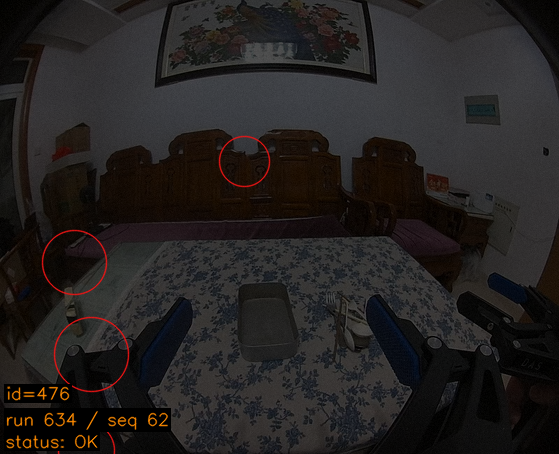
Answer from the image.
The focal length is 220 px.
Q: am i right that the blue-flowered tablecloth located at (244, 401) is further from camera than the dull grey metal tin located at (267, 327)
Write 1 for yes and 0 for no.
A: 0
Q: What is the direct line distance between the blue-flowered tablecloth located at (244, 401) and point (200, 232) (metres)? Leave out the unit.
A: 1.147
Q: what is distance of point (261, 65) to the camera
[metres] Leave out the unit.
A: 1.239
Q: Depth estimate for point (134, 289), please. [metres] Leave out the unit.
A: 0.569
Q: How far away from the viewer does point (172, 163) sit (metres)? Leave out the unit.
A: 1.459
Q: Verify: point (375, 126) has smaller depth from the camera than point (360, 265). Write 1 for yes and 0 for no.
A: 0
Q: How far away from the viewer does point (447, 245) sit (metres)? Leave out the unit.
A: 1.063
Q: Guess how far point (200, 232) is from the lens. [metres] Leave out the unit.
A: 1.305
